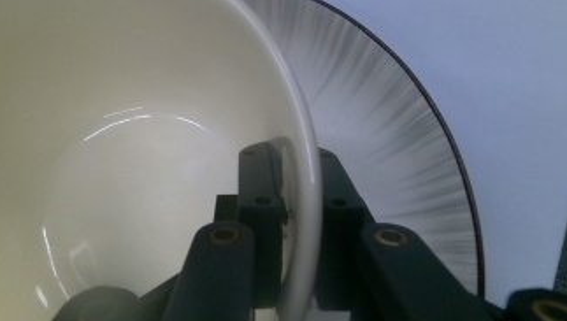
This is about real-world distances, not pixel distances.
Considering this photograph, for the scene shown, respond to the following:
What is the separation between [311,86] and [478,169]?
65 mm

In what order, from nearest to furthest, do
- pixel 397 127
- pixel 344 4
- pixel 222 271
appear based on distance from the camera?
pixel 222 271
pixel 397 127
pixel 344 4

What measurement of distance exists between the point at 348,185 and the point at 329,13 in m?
0.067

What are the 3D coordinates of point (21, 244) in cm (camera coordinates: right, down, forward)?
(-9.6, 3.1, 13.2)

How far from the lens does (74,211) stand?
5.33 inches

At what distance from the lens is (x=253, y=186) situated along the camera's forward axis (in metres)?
0.080

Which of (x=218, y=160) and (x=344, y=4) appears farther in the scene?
(x=344, y=4)

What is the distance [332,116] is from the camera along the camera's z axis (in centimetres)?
13.5

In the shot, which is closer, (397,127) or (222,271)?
(222,271)

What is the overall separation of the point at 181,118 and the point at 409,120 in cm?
7.6

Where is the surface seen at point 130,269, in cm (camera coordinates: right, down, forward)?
(-5.4, 3.8, 13.1)

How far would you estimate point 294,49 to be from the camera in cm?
13.6

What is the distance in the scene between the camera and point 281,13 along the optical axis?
13.1 cm

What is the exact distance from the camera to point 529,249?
13.4cm

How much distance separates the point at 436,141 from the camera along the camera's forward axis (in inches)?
4.65

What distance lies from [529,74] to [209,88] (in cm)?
11.4

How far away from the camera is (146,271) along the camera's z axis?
129mm

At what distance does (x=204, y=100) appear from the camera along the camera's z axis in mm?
121

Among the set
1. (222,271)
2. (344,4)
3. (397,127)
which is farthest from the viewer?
(344,4)

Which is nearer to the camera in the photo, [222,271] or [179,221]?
[222,271]

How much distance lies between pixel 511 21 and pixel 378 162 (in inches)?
3.01

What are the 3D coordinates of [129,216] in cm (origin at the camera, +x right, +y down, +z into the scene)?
(-5.5, 2.0, 13.1)
